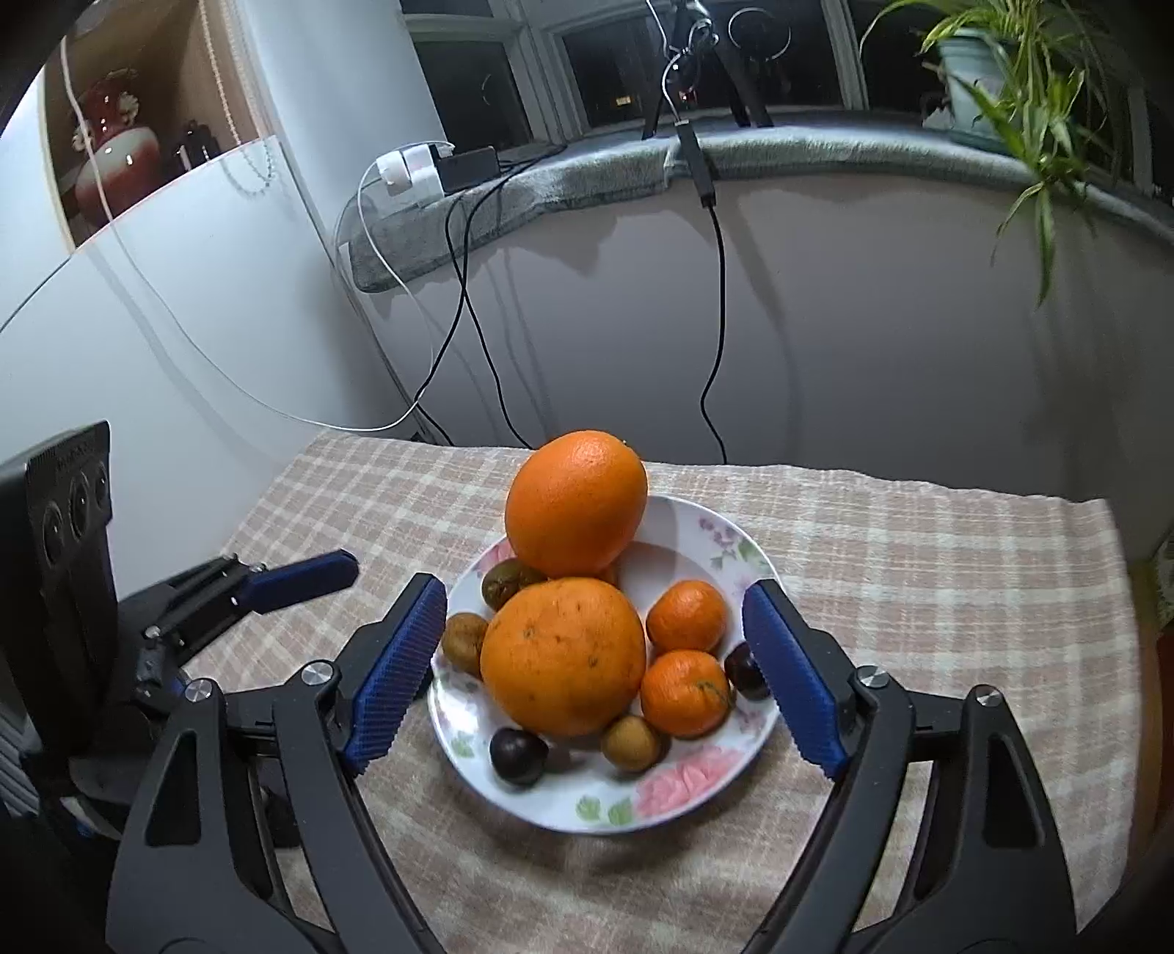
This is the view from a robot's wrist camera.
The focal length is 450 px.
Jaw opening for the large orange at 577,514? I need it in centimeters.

About 6.2cm

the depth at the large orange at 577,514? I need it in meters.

About 0.193m

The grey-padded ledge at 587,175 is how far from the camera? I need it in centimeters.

About 31.2cm

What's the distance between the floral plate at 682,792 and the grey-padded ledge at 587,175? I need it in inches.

About 15.7in

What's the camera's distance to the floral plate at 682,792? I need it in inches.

About 5.3in

